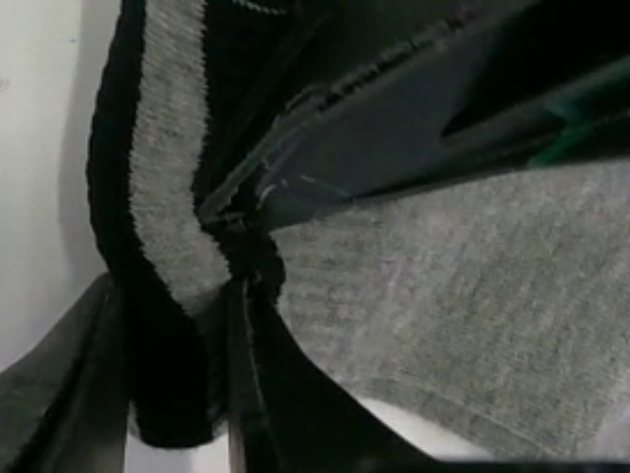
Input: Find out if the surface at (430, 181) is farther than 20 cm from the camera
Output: No
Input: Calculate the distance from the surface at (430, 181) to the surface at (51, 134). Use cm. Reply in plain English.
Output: Just about 6.1 cm.
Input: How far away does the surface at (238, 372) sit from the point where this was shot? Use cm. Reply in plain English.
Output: Estimated at 10.5 cm.
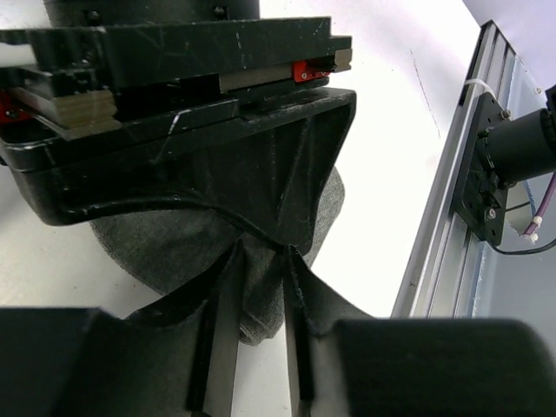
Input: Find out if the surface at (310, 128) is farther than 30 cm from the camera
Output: No
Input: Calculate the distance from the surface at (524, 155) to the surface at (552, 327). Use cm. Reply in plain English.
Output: Just about 18.9 cm.
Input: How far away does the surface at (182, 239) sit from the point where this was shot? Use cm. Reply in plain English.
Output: Estimated at 16.4 cm.
